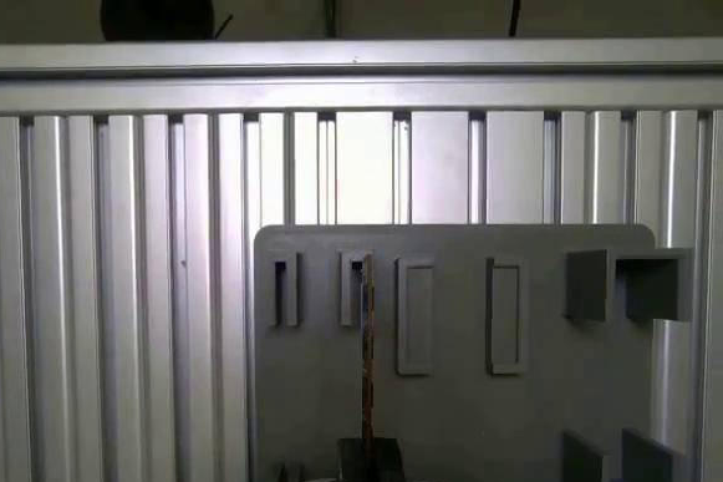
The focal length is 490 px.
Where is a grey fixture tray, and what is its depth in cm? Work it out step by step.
Pixel: (487, 370)
Opposite edges: (255, 337), (650, 377)
Size in the image = √((650 − 255)² + (377 − 337)²) = 397 px
Real size ≈ 20.7 cm
Depth = focal length × real size ÷ size in the image = 490 × 20.7 ÷ 397 = 25.5 cm
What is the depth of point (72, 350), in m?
0.263
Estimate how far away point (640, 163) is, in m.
0.255
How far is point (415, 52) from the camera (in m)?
0.252
